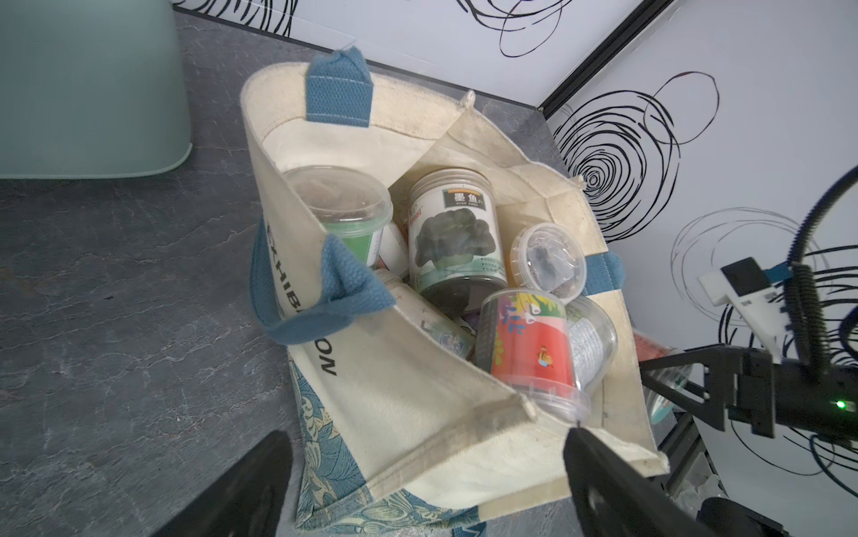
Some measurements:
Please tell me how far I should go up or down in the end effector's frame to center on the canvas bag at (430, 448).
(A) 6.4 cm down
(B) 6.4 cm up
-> A
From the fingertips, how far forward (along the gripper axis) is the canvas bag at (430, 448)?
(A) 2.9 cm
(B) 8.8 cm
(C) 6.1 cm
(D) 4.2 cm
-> D
